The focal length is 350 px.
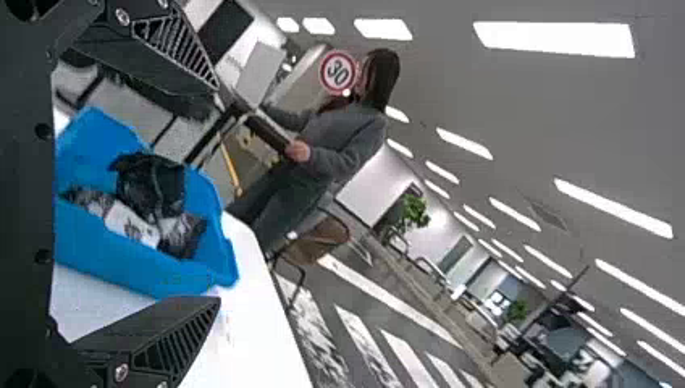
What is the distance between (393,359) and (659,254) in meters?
3.105

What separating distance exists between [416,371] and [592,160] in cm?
259.5

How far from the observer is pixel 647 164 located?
281.3 cm

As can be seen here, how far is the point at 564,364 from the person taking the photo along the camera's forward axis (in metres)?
5.998

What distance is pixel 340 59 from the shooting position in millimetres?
3873

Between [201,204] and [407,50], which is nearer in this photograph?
[201,204]

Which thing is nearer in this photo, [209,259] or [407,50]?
[209,259]

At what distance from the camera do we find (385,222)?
6.995m

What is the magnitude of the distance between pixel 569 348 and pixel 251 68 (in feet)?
23.148

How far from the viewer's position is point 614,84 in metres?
2.461

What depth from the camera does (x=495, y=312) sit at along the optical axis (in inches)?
253.56

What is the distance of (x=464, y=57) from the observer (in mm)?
3488

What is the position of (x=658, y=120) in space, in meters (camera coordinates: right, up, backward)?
(2.160, 0.502, -2.416)

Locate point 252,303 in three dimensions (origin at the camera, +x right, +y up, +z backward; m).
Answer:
(-0.155, -0.181, -0.573)

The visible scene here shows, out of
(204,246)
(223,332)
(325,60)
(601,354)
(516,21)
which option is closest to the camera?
(223,332)

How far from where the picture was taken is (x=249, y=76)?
56.68 inches

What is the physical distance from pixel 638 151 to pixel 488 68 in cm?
141.8

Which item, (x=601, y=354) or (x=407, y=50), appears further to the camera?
(x=601, y=354)

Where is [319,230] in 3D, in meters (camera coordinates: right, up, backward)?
(-0.174, -0.233, -2.170)

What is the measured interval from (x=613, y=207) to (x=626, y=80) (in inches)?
68.86

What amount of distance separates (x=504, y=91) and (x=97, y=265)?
3.749 m

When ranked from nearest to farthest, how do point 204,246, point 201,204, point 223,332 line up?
point 223,332 < point 204,246 < point 201,204

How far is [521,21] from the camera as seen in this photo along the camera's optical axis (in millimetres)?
2524
